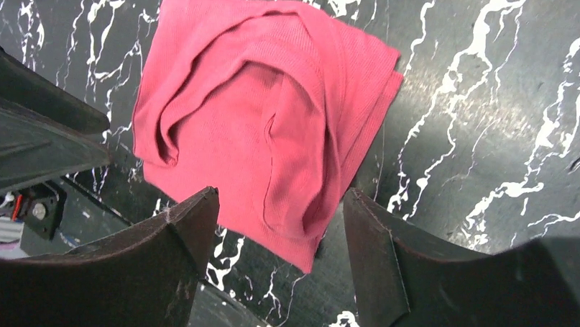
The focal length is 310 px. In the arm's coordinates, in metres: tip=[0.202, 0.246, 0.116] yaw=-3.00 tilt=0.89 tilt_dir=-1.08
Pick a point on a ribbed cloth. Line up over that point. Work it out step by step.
Ribbed cloth: at (270, 83)
Spot straight below the gripper: (322, 177)
Error right in the image ≈ -0.037 m
Error up in the image ≈ 0.066 m
Image right, in the arm's axes = (cos(yaw), sin(yaw)) = (cos(-3.00), sin(-3.00)) = (-0.990, -0.141)
Image up, in the arm's axes = (-sin(yaw), cos(yaw)) = (0.141, -0.990)
Move = error right × image right + error up × image up = -0.037 × (-0.990, -0.141) + 0.066 × (0.141, -0.990) = (0.046, -0.060) m
New position = tip + move = (0.202, 0.246) + (0.046, -0.060) = (0.248, 0.186) m
Length of the move = √(0.046² + (-0.060)²) = 0.076 m
Lined up before the move (within 0.02 m)? 0.076 ≥ 0.02, so no
